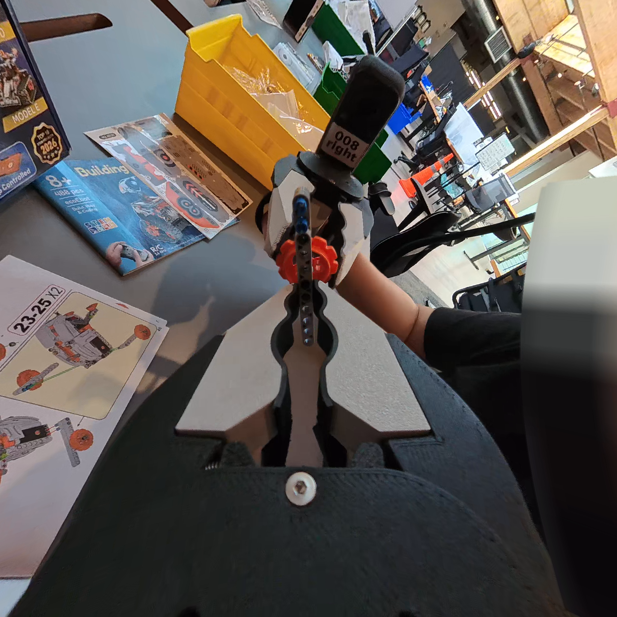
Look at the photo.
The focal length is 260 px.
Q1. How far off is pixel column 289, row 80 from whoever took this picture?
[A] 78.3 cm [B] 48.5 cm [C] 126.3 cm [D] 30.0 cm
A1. [B] 48.5 cm

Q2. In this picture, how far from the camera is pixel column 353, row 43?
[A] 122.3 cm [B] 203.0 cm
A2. [A] 122.3 cm

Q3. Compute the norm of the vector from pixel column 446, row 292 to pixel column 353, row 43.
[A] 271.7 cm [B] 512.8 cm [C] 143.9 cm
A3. [A] 271.7 cm

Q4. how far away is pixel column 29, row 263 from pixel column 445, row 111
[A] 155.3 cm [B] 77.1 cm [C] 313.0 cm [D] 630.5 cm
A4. [D] 630.5 cm

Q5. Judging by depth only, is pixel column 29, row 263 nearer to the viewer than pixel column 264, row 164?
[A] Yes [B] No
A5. [A] Yes

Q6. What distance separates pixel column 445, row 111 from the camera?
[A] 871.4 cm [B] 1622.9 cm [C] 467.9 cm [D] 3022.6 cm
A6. [C] 467.9 cm

